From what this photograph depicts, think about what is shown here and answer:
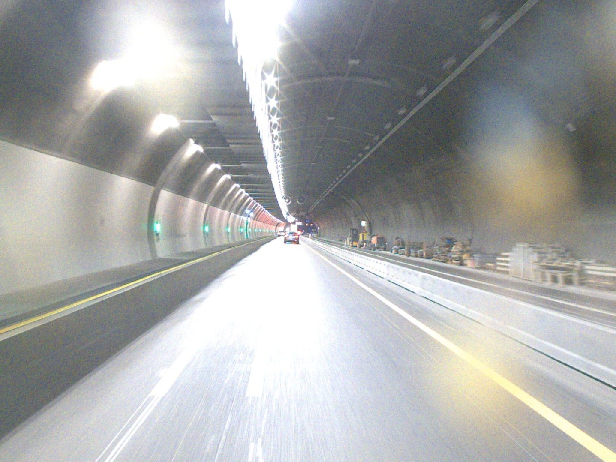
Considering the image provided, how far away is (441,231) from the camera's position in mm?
48773

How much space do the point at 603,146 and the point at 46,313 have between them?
57.9ft

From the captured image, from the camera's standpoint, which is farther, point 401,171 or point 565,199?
point 401,171

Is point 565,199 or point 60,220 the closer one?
point 60,220

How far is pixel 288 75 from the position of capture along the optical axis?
28.9 m

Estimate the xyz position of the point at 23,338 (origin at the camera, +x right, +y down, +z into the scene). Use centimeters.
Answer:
(-386, 139, 937)

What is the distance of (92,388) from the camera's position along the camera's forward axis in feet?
21.8

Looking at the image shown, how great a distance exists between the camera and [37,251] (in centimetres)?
1644

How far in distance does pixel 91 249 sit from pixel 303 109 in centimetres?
1968

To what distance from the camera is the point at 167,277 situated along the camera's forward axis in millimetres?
20572

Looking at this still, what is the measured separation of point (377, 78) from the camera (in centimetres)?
3153

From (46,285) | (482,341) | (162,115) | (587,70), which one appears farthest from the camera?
(162,115)

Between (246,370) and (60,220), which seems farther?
(60,220)

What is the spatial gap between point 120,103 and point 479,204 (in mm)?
24482

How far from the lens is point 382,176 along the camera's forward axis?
59.6 m

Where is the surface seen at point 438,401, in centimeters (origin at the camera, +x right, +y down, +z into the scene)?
(120, 150, 642)

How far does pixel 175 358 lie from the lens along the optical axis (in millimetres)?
8250

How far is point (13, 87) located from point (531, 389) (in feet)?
35.4

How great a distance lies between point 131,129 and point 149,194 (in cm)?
761

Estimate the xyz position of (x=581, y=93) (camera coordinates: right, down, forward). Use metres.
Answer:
(8.22, -3.94, 20.87)

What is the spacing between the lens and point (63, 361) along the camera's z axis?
7.99 meters

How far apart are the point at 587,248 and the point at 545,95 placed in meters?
5.83

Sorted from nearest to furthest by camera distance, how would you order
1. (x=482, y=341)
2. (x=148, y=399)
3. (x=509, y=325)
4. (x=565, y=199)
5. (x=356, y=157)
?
(x=148, y=399), (x=482, y=341), (x=509, y=325), (x=565, y=199), (x=356, y=157)
